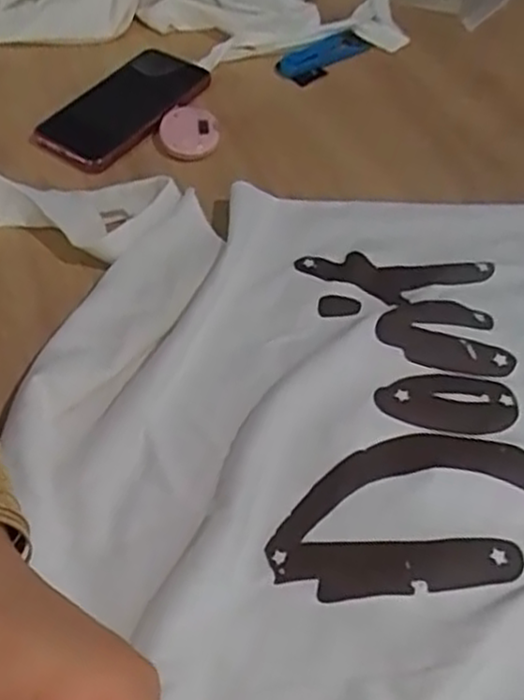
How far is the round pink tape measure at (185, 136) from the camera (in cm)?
62.7
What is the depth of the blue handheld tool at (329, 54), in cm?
70.1
